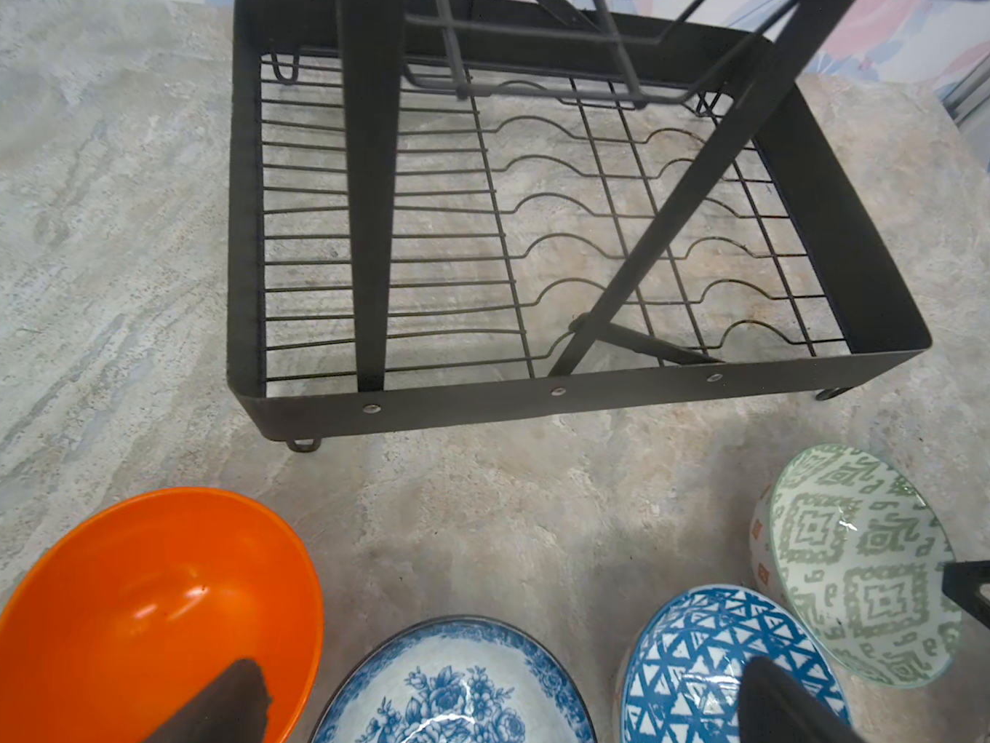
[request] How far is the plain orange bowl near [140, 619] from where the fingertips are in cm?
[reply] 19.8
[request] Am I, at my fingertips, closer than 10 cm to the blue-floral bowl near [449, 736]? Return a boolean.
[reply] false
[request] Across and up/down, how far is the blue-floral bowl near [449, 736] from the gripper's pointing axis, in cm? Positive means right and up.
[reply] -2.3, -14.7
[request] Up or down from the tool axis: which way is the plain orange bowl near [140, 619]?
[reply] down
